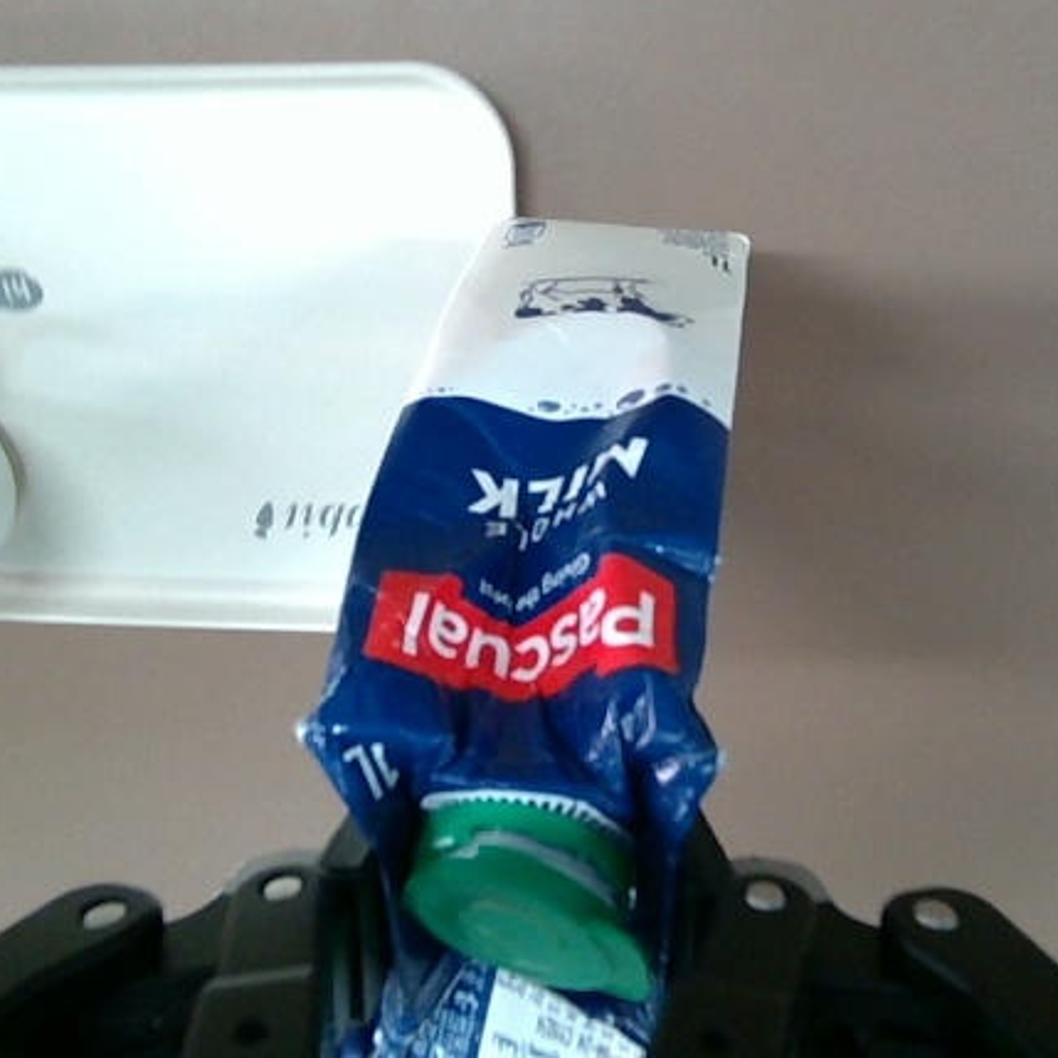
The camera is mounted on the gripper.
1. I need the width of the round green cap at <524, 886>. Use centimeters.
My estimate is 3 centimeters.
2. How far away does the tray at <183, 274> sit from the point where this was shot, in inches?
It's about 14 inches away.
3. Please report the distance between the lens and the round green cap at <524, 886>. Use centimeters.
About 12 centimeters from the camera.
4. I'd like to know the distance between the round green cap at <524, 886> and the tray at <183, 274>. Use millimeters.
They're about 305 millimeters apart.
